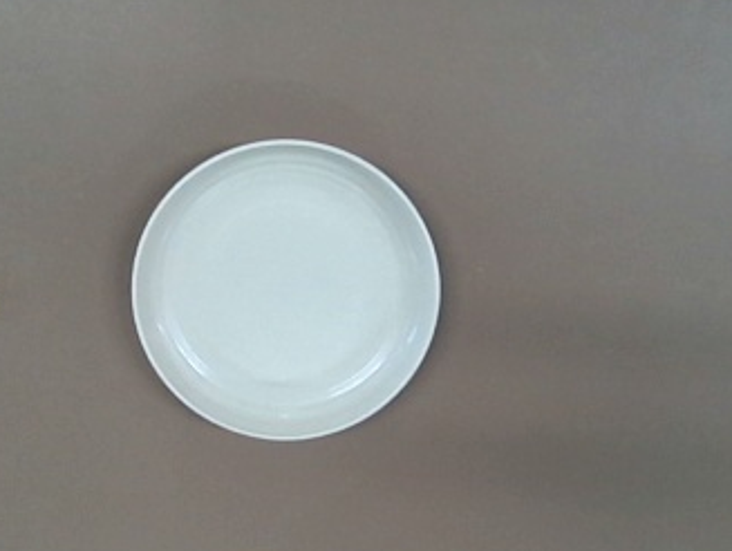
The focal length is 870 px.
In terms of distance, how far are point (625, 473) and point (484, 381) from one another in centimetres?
12.4

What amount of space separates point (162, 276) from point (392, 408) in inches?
7.16

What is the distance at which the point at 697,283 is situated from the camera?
602 millimetres

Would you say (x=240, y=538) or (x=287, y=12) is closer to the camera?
(x=287, y=12)

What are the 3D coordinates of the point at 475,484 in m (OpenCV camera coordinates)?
(0.077, 0.150, 0.616)

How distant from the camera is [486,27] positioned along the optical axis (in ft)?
1.83

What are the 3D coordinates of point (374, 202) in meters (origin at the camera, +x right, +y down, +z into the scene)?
(0.004, -0.046, 0.561)

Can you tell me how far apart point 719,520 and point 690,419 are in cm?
8.2

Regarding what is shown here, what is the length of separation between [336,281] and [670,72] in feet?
0.82

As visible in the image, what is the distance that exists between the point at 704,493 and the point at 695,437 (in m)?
0.04

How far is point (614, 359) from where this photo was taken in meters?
0.61

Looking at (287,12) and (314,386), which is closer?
(287,12)

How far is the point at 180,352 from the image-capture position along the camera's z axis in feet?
1.88

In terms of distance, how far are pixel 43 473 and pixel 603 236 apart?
16.53 inches

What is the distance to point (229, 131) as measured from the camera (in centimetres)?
55.8

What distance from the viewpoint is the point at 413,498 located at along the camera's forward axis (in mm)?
615

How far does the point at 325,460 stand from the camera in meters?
0.61

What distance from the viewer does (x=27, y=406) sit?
0.58 meters

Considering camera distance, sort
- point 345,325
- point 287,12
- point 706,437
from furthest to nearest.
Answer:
point 706,437 → point 345,325 → point 287,12

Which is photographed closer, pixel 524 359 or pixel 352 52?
pixel 352 52

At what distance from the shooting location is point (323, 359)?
1.930 feet

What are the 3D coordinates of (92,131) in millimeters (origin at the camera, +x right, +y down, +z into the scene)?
(-176, -92, 551)

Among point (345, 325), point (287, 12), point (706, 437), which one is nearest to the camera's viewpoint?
point (287, 12)
